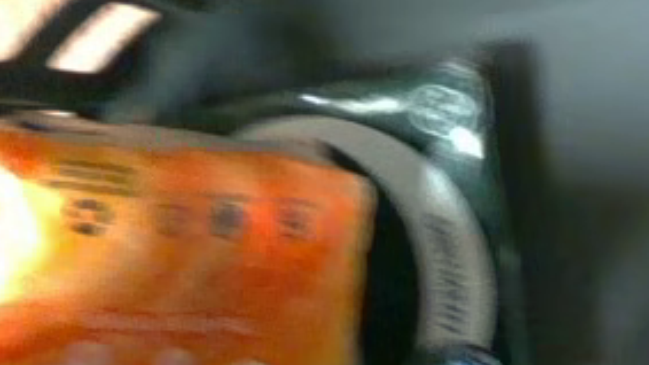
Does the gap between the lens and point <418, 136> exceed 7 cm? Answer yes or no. yes
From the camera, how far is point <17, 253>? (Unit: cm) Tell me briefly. Close to 8.7 cm.
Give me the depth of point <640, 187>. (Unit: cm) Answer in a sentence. It's 13.0 cm away.
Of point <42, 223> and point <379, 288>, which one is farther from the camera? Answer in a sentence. The farther one is point <379, 288>.
